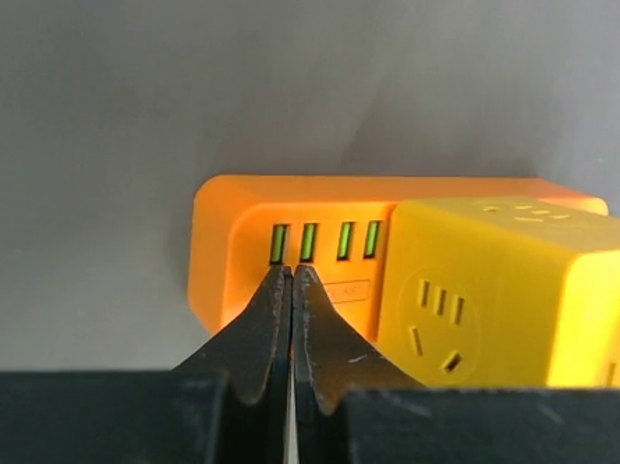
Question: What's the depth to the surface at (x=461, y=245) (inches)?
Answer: 5.3 inches

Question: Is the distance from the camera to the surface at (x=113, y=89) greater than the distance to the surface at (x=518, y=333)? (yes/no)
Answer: Yes

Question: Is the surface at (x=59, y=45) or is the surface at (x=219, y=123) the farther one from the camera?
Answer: The surface at (x=219, y=123)

